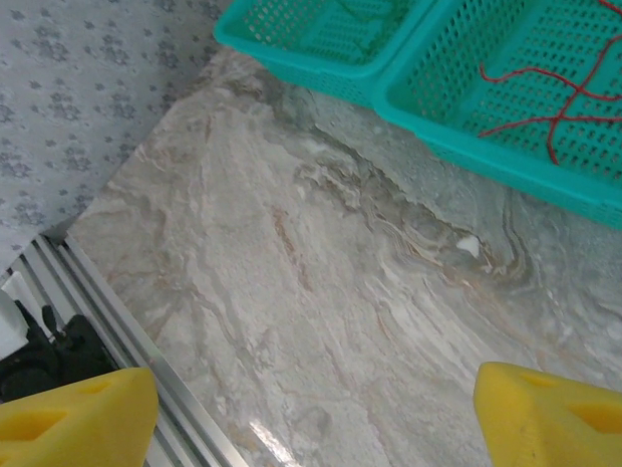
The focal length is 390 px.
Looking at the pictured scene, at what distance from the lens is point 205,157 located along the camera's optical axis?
564 mm

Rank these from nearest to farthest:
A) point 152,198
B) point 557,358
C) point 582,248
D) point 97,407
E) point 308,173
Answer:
point 97,407 → point 557,358 → point 582,248 → point 308,173 → point 152,198

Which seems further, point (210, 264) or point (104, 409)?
point (210, 264)

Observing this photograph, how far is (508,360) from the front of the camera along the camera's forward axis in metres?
0.32

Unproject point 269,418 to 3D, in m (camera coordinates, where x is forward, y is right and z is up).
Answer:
(0.376, -0.040, -0.178)

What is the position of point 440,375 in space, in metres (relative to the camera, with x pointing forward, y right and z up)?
(0.333, 0.111, -0.121)

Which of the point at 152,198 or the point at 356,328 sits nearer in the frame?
the point at 356,328

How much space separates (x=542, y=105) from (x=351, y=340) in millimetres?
303

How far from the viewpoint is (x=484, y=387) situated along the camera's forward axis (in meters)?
0.09

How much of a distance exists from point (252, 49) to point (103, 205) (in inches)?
13.73

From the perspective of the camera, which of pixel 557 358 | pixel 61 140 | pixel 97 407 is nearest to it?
pixel 97 407

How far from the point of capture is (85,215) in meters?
0.62

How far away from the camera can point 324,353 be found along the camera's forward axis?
1.248 feet

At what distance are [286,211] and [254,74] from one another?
10.11 inches

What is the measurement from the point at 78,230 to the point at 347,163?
0.44 meters

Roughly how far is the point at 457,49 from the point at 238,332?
0.37 m

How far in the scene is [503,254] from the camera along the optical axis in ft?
1.16

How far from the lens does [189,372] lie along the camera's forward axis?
0.43m

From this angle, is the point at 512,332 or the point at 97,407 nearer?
the point at 97,407

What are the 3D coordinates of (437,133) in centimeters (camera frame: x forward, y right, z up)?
(30.9, 10.0, 7.9)

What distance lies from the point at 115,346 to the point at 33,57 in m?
0.41

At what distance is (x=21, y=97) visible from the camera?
54.8 cm

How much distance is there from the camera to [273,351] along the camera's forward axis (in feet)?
1.32
